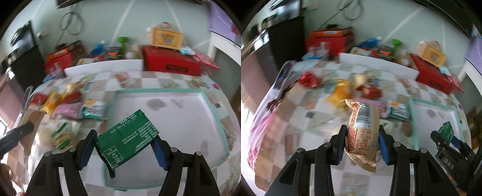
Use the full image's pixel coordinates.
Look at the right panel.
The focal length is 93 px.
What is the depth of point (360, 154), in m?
0.09
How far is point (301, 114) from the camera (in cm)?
22.7
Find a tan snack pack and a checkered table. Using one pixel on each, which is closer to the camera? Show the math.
Tan snack pack: pixel (363, 132), depth ≈ 9.4 cm
Checkered table: pixel (295, 114), depth ≈ 22.0 cm
Comparison: 9.4 < 22.0
Closer to the camera: tan snack pack
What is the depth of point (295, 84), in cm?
25.4
